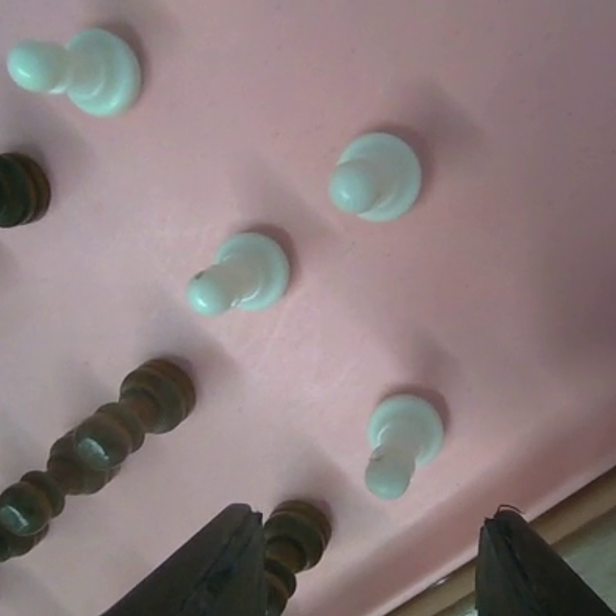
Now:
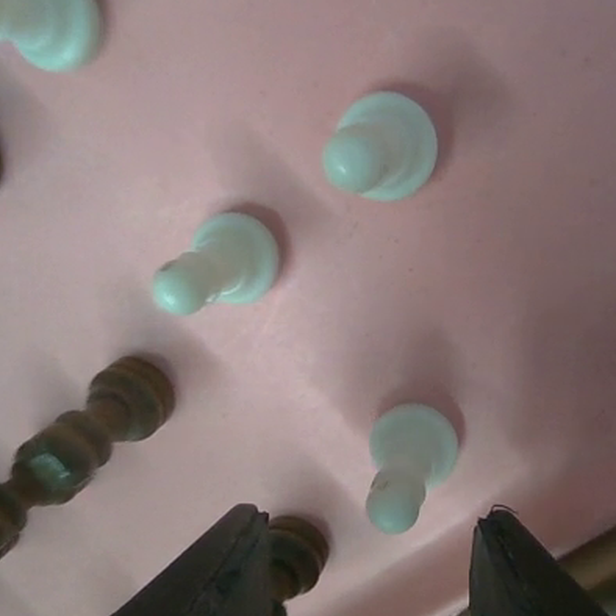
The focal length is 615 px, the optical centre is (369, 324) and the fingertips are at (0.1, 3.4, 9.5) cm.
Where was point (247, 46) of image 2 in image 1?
[263, 95]
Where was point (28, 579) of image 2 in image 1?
[52, 569]
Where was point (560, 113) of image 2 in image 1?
[520, 148]
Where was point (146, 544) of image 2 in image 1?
[165, 531]
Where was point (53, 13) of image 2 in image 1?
[105, 71]
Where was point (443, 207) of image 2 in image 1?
[427, 225]
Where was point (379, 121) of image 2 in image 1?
[374, 156]
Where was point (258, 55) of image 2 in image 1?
[273, 103]
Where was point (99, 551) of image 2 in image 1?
[119, 539]
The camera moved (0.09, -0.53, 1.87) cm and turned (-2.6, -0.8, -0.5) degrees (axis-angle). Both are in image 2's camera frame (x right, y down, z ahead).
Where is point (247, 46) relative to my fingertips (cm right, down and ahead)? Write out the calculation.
In image 1: (263, 95)
Lens distortion: small
Corrected for the turn = (263, 95) rotated by (2.6, 0.8, 0.5) degrees = (272, 62)
Disparity in x = 272 - 247 = 25 px
Pixels from centre = 272 - 369 = -97 px
Depth = (focal length · move right - pixels from centre · move ahead) / disparity = (615 · 0.09 - (-97) · 1.87) / 25 = (55.35 - (-181.39)) / 25 = 236.74 / 25 = 9.5 cm
Right of the camera = (x - centre x) · depth / focal length = (247 - 369) · 9.5 / 615 = -1.9 cm
Down from the camera = (y - centre y) · depth / focal length = (46 - 324) · 9.5 / 615 = -4.3 cm
Offset = (right, down, depth) - fingertips = (-1.9, -4.3, 9.5) - (0.1, 3.4, 9.5) = (-2.0, -7.7, 0.0) cm
Between the fingers? no
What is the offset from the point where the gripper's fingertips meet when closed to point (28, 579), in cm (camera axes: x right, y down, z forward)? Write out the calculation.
In image 1: (52, 569)
Lens distortion: small
Corrected for the turn = (52, 569) rotated by (2.6, 0.8, 0.5) degrees = (66, 533)
Disparity in y = 533 - 579 = -46 px
Pixels from centre = 533 - 324 = 209 px
Depth = (focal length · move down - pixels from centre · move ahead) / disparity = (615 · (-0.53) - 209 · 1.87) / (-46) = (-325.95 - 390.83) / (-46) = -716.78 / (-46) = 15.6 cm
Right of the camera ≈ -8.8 cm
Down from the camera ≈ 6.6 cm
Offset = (right, down, depth) - fingertips = (-8.8, 6.6, 15.6) - (0.1, 3.4, 9.5) = (-8.9, 3.2, 6.1) cm
Between the fingers? no
